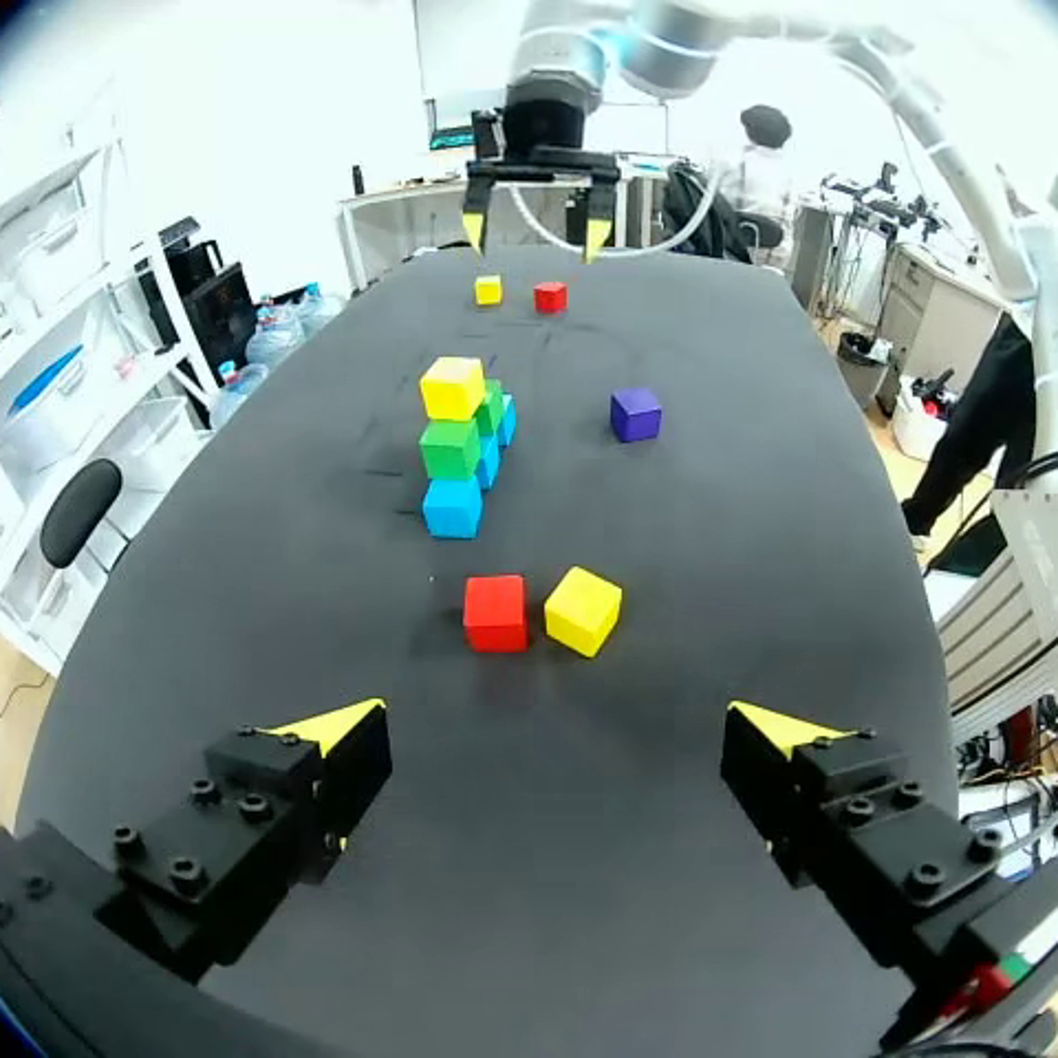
Q: If the purple cube near (633, 406) tows the green cube near (448, 441) behind it, which way is the pair heading in the image, left or right? Answer in JSON.
A: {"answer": "right"}
Q: Suppose the purple cube near (633, 406) is pushed on its right side, camera view. Does it slide toward the green cube near (448, 441)? Answer in JSON.
A: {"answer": "yes"}
Q: If the camera faces along -z, as in OpenGL, which would have the smaller z coordinate, the purple cube near (633, 406) or the red cube near (497, 622)? Answer in JSON.
A: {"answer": "the purple cube"}
Q: With only the camera's flash as light, would the purple cube near (633, 406) receive less flash light than the yellow cube near (580, 611)? Answer in JSON.
A: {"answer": "yes"}
